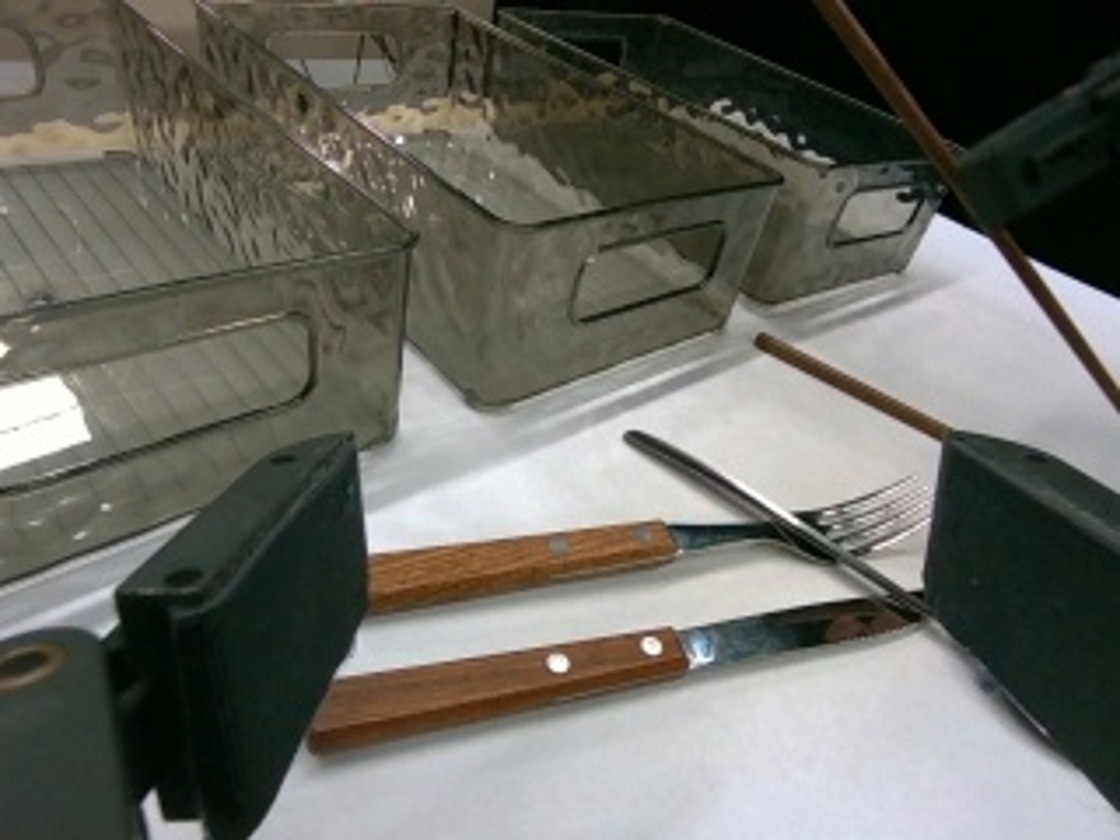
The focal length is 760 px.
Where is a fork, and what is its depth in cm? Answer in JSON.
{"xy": [432, 575], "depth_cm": 21.0}
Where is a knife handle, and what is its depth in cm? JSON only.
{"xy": [390, 705], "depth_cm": 18.0}
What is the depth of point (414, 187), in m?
0.26
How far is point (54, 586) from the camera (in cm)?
19.4
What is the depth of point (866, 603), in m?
0.24
